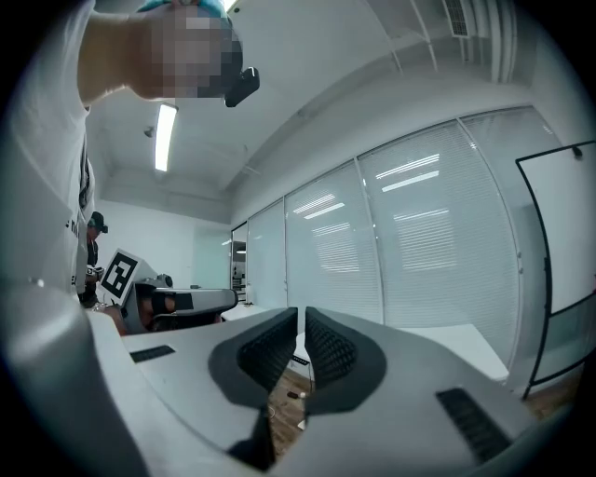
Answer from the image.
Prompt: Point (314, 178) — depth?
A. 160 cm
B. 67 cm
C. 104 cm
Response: A.

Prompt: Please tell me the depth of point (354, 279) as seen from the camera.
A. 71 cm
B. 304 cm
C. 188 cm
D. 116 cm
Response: D.

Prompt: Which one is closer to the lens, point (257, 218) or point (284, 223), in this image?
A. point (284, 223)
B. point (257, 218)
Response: A.

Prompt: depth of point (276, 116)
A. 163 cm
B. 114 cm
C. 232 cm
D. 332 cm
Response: A.

